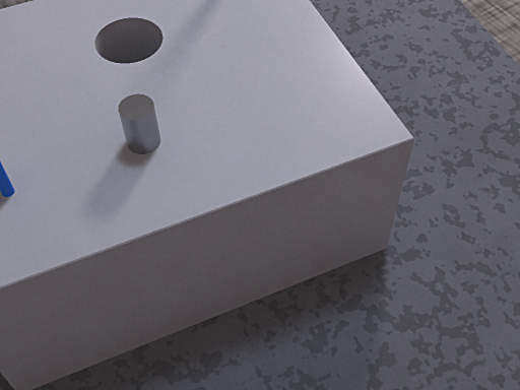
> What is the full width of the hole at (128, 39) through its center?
0.03 metres
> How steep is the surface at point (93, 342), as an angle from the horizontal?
90°
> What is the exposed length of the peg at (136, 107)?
0.02 metres
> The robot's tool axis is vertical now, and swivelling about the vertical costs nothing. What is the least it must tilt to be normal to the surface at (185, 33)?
0°
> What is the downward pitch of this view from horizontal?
54°
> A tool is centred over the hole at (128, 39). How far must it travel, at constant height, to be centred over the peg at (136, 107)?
0.06 metres
